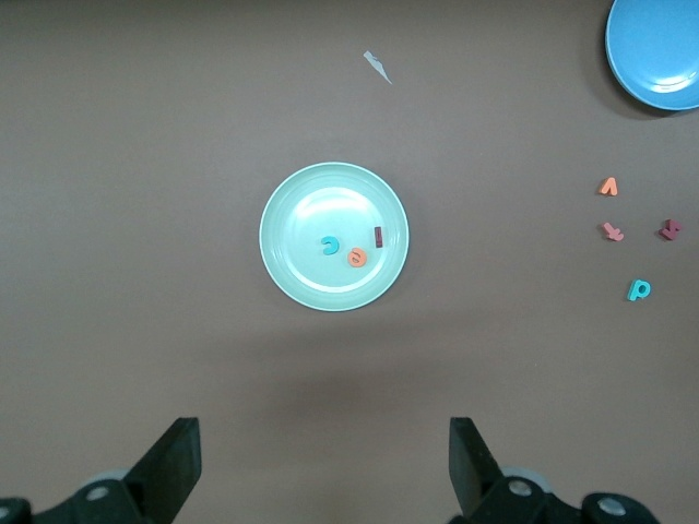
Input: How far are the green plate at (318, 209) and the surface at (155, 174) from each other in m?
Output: 0.226
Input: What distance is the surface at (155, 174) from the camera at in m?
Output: 0.570
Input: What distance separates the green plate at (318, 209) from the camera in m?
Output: 0.574
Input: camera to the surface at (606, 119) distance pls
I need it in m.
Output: 0.581
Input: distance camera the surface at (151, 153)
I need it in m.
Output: 0.568
